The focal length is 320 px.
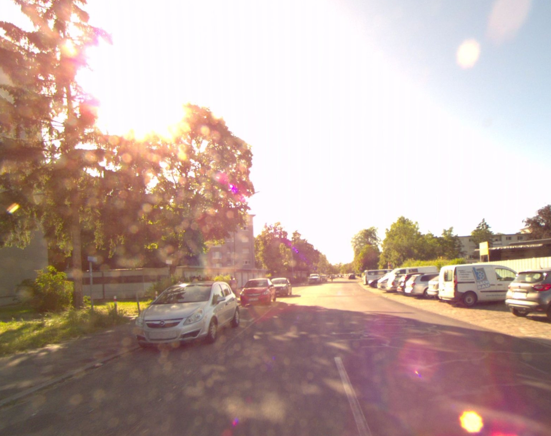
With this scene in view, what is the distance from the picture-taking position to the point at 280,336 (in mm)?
8577

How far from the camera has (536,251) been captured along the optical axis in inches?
766

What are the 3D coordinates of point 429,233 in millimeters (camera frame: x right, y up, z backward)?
(26011, -2461, -51037)

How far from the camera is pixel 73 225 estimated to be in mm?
17547

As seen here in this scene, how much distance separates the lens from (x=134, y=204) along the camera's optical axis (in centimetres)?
1646

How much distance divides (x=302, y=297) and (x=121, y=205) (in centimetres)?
1288

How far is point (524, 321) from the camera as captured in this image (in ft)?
28.7

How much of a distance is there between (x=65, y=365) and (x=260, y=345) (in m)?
3.94

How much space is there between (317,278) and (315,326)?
47.3m

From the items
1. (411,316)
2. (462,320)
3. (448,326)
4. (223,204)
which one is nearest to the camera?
(448,326)

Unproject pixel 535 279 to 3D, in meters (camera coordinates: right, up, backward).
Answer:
(8.07, -1.82, -8.74)

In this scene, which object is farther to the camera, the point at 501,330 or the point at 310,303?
the point at 310,303

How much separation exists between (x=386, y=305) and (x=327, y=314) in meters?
4.73

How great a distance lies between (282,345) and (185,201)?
19897 mm

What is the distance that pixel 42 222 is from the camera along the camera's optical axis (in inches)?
653

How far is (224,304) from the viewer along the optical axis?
8412 millimetres

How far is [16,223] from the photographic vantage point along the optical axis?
626 inches

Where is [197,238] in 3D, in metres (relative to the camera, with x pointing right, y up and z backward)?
(-4.75, -1.46, -21.76)

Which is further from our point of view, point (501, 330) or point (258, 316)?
point (258, 316)

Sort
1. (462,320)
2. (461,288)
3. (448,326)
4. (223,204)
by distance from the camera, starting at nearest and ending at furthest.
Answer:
(448,326)
(462,320)
(461,288)
(223,204)

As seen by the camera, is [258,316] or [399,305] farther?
[399,305]

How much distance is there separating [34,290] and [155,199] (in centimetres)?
738

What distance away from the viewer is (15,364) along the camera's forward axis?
708 centimetres
